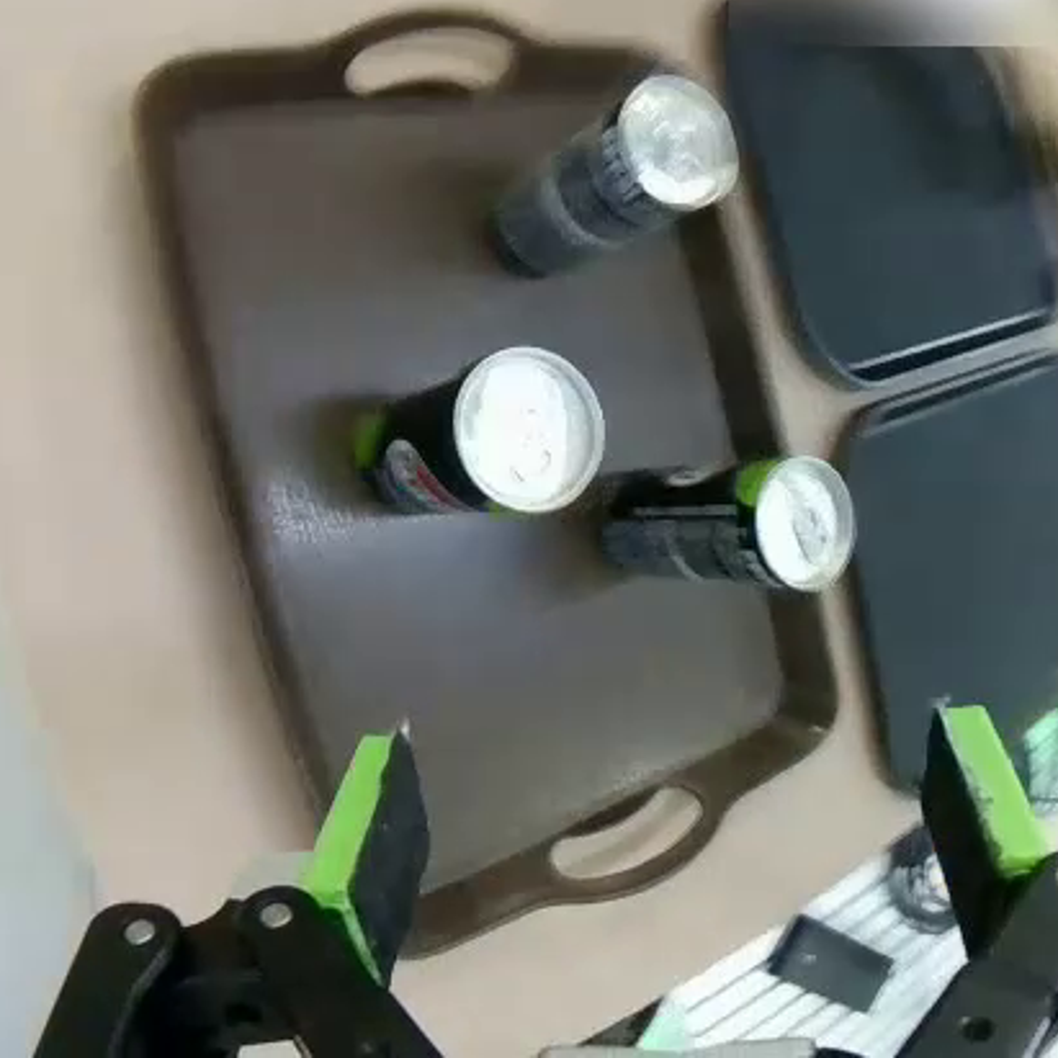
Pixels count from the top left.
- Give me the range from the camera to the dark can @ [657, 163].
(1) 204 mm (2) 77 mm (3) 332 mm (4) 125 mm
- (3) 332 mm
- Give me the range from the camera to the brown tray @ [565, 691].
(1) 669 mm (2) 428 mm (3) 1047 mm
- (2) 428 mm
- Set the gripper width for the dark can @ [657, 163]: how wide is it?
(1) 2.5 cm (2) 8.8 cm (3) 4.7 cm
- (3) 4.7 cm
